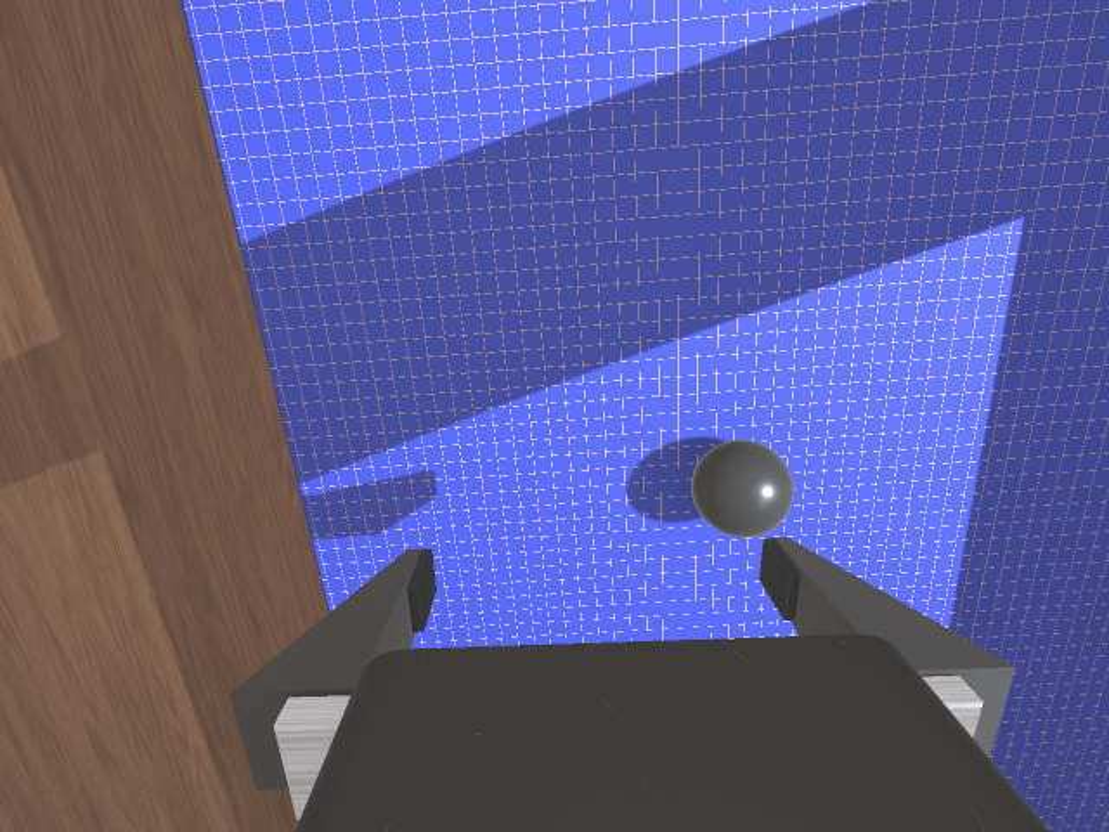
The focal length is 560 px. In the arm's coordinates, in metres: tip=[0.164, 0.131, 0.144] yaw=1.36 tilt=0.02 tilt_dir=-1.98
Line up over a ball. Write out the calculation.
Ball: pixel (742, 489)
Where the gripper would land: (579, 412)
Gap right in the picture ≈ 0.060 m
Gap up in the picture ≈ -0.020 m
Picture right, in the arm's axes = (cos(yaw), sin(yaw)) = (cos(1.36), sin(1.36)) = (0.209, 0.978)
Picture up, in the arm's axes = (-sin(yaw), cos(yaw)) = (-0.978, 0.209)
Move = gap right × picture right + gap up × picture up = 0.060 × (0.209, 0.978) + (-0.020) × (-0.978, 0.209) = (0.032, 0.054) m
New position = tip + move = (0.164, 0.131) + (0.032, 0.054) = (0.196, 0.185) m
Length of the move = √(0.032² + 0.054²) = 0.063 m
Lined up to begin with (within 0.02 m)? 0.063 ≥ 0.02, so no
